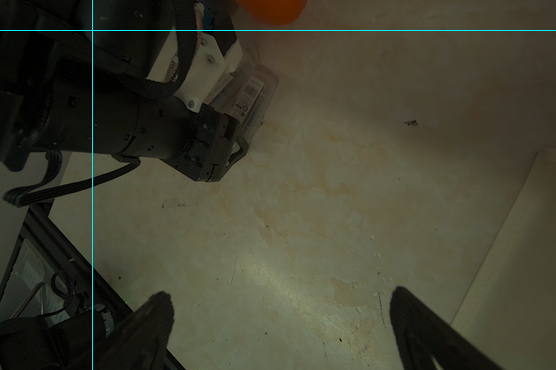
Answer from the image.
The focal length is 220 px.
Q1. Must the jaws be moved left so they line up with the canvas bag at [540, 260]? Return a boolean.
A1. False

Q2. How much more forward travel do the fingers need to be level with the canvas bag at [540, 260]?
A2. About 8.8 cm

